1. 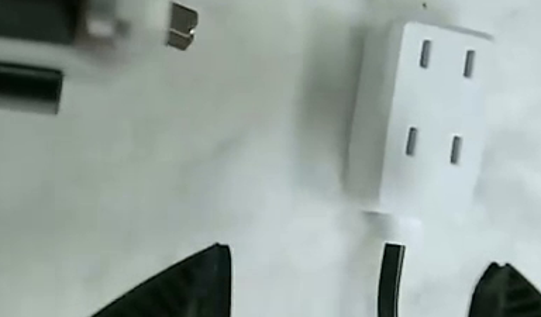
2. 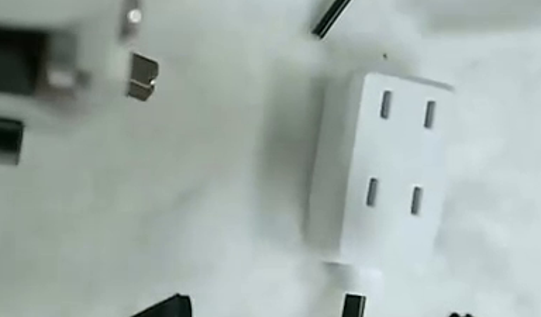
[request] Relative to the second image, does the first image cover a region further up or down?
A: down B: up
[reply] A
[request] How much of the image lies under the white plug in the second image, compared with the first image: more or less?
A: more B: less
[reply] B
